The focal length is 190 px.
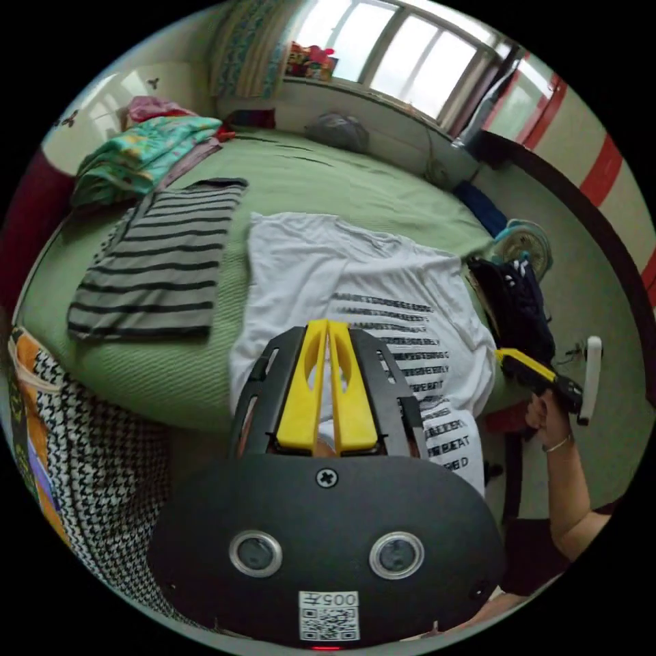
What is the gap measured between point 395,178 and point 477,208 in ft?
2.923

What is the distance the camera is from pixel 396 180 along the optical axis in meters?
0.871

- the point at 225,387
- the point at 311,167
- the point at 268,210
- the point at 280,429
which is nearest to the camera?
the point at 280,429

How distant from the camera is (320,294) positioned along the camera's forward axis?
32.5cm

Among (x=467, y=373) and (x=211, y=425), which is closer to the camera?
(x=211, y=425)

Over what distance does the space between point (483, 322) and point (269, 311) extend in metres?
0.560

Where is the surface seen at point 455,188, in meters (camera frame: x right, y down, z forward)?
(1.161, -1.349, 1.276)

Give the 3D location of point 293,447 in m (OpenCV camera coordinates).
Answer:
(-0.014, 0.042, 0.062)

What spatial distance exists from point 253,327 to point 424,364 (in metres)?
0.298

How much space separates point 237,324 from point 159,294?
0.147m

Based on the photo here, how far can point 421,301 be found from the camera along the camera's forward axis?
406 millimetres

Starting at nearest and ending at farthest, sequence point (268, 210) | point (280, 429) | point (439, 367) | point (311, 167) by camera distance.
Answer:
point (280, 429)
point (439, 367)
point (268, 210)
point (311, 167)

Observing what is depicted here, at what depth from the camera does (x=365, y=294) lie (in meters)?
0.361

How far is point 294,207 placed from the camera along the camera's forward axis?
41.6cm

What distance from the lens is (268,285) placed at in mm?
299

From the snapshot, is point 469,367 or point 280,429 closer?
point 280,429

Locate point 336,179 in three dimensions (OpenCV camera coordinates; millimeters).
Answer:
(19, -578, 595)

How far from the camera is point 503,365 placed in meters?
0.391

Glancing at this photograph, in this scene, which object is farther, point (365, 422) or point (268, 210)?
point (268, 210)

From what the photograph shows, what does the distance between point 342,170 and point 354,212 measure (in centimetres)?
43.6

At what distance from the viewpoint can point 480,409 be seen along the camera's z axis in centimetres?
35.3

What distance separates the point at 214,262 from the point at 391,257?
0.380 meters

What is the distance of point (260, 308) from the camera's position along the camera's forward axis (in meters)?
0.278
